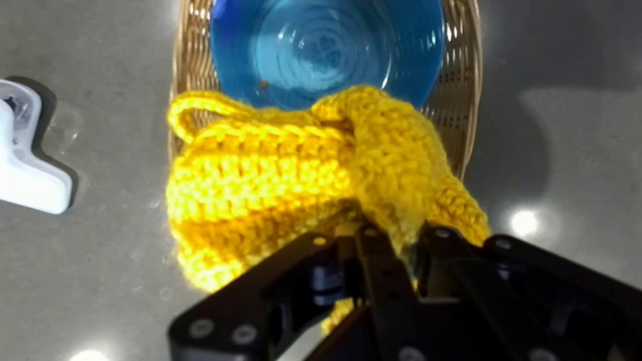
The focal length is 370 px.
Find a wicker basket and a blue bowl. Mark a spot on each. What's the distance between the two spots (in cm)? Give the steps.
Wicker basket: pixel (464, 116), depth: about 24.6 cm
Blue bowl: pixel (321, 49), depth: about 23.4 cm
Offset in the image plane: about 10.4 cm
Depth offset = 24.6 - 23.4 = 1.2 cm
Distance = sqrt(offset in the image plane^2 + depth offset^2) = sqrt(10.4^2 + 1.2^2) = 10.5 cm
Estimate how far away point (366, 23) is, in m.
0.235
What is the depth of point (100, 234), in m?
0.241
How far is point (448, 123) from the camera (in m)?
0.247
